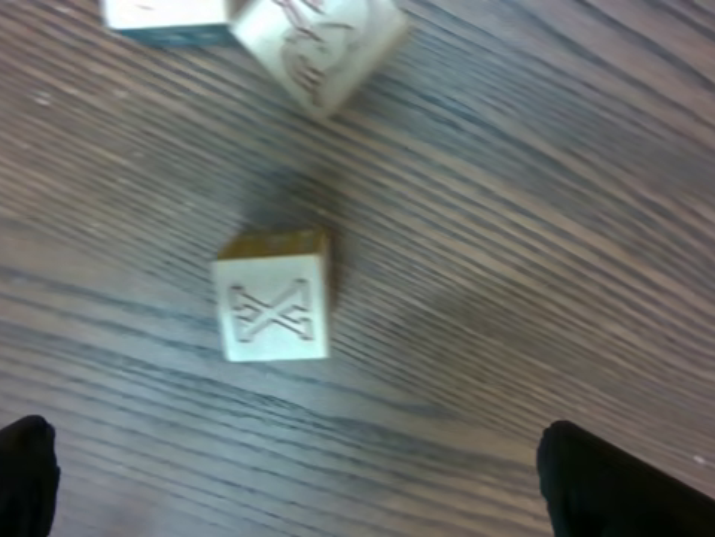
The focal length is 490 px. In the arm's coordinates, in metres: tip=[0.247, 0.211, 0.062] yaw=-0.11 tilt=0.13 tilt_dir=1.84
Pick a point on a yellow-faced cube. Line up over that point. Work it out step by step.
Yellow-faced cube: pixel (271, 266)
Spot straight below the gripper: (316, 346)
Gap right in the image ≈ -0.013 m
Gap up in the image ≈ 0.023 m
Image right, in the arm's axes = (cos(yaw), sin(yaw)) = (cos(-0.11), sin(-0.11)) = (0.994, -0.110)
Image up, in the arm's axes = (-sin(yaw), cos(yaw)) = (0.110, 0.994)
Move = gap right · image right + gap up · image up = -0.013 · (0.994, -0.110) + 0.023 · (0.110, 0.994) = (-0.010, 0.024) m
Goal = tip + move = (0.247, 0.211) + (-0.010, 0.024) = (0.237, 0.235) m
Distance to move = √((-0.010)² + 0.024²) = 0.026 m
Already lined up (within 0.02 m)? 0.026 ≥ 0.02, so no
